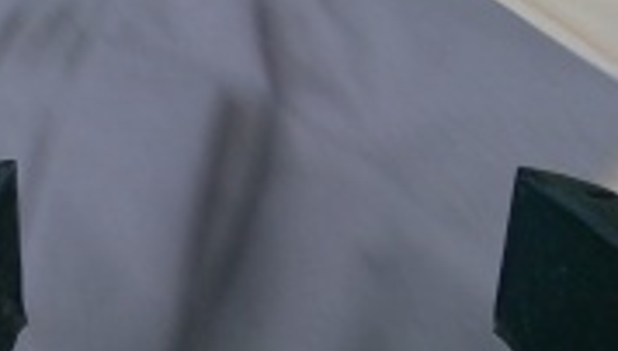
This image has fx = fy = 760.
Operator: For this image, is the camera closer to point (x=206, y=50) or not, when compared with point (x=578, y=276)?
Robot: No
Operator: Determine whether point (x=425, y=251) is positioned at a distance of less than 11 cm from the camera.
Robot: No
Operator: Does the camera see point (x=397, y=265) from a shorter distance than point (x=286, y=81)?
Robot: Yes
